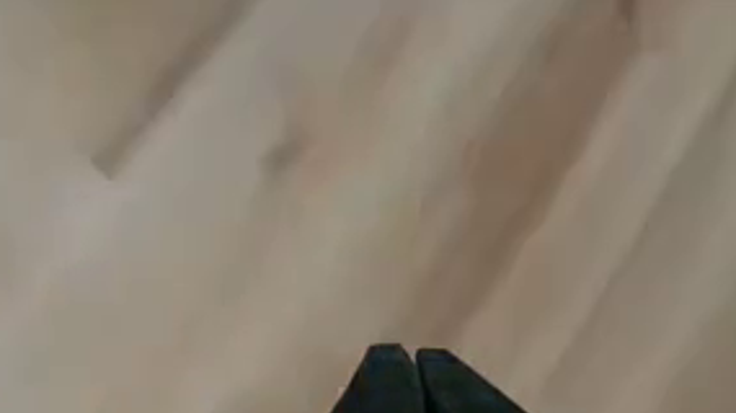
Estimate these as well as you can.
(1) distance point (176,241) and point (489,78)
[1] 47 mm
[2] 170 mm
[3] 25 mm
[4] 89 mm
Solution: 2
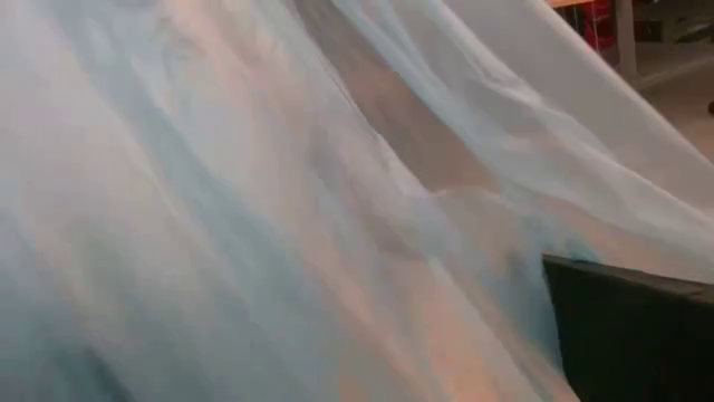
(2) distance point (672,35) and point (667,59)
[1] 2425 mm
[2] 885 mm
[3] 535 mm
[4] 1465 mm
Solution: 3
